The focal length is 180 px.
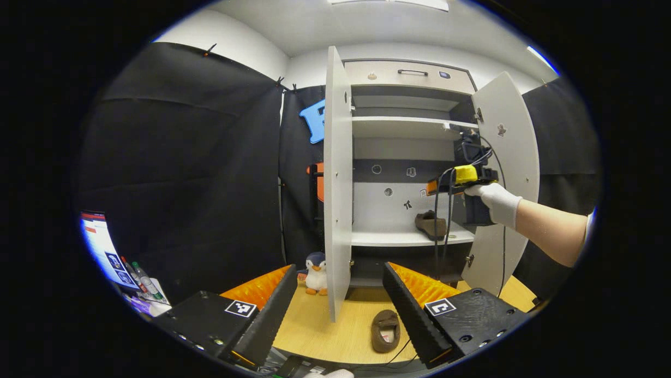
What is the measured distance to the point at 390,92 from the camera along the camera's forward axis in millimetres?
533

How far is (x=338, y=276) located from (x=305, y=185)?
82.7cm

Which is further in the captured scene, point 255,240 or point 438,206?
point 255,240

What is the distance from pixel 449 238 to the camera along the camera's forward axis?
0.45 m

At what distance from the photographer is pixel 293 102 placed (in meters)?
1.08

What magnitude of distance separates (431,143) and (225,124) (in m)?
0.99

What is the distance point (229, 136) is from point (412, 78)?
86.8 cm

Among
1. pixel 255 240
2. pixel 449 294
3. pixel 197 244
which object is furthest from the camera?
pixel 255 240

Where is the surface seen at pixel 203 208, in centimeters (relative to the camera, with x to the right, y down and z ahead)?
(-60.0, 9.8, 62.3)

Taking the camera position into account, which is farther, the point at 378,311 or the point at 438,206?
the point at 438,206

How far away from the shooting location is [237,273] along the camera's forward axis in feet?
2.47

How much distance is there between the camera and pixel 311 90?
1051 mm

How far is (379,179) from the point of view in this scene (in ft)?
2.36

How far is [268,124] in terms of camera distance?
3.246 feet

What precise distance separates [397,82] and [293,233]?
3.740 feet

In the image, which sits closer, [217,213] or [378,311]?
[378,311]

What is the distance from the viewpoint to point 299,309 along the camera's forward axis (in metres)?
0.51

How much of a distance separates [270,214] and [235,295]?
1.03m

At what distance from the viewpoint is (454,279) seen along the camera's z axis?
42.8 centimetres

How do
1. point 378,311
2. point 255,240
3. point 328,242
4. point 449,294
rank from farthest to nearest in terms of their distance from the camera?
point 255,240, point 378,311, point 328,242, point 449,294

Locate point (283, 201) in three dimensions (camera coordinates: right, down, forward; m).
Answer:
(-0.351, 0.098, 1.134)

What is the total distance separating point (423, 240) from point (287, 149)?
98.6 centimetres

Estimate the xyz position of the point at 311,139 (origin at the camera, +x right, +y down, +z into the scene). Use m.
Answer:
(-0.154, -0.364, 1.073)
